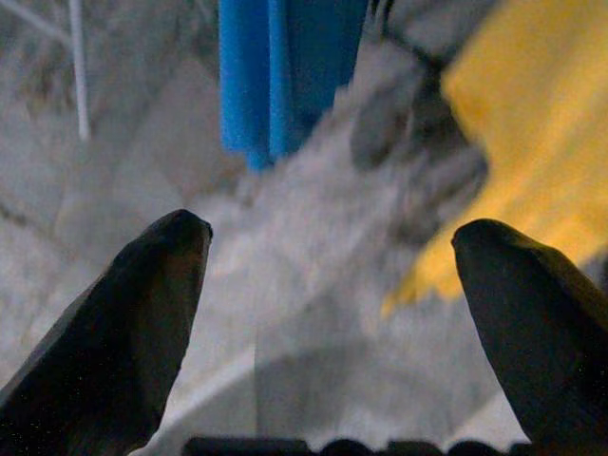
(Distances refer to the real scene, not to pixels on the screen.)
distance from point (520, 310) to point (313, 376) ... 601 millimetres
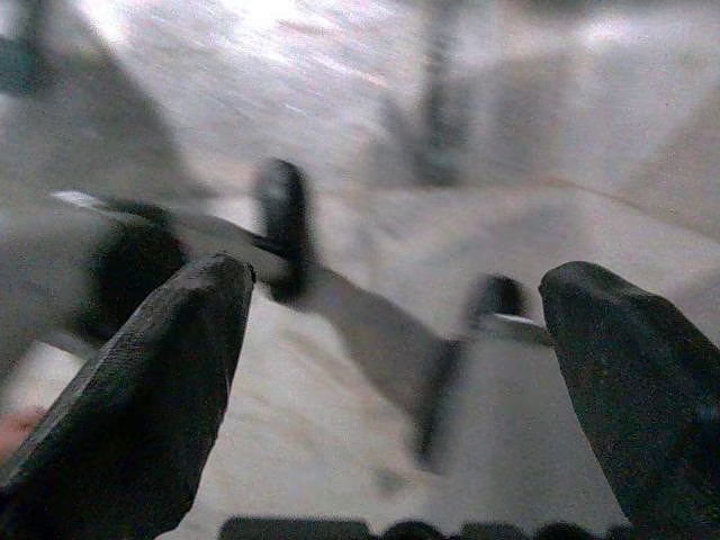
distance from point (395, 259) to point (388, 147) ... 137 millimetres
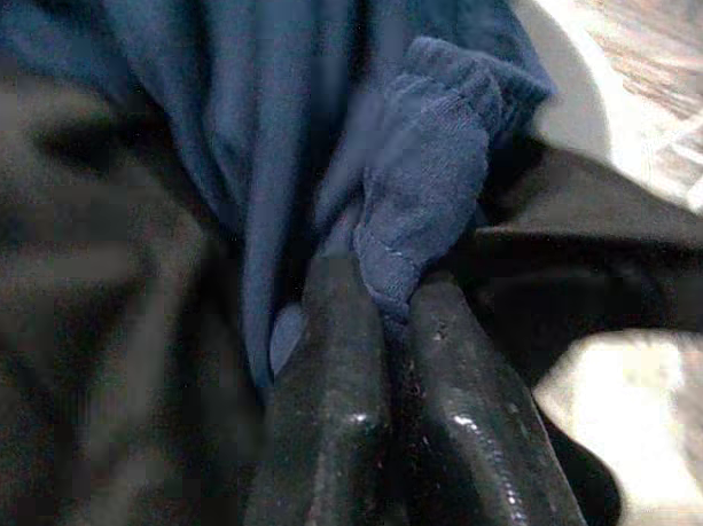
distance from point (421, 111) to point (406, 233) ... 21 millimetres
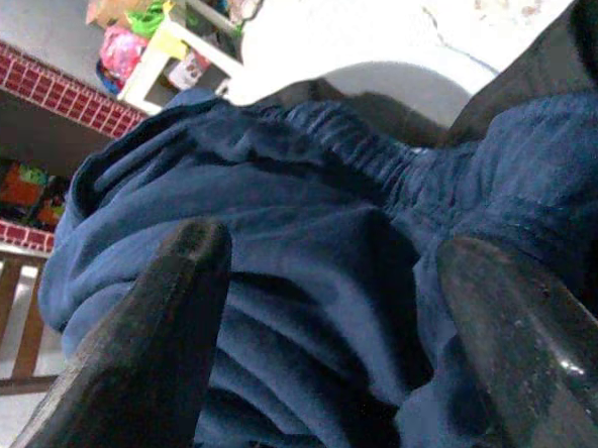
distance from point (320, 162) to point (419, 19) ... 968 millimetres
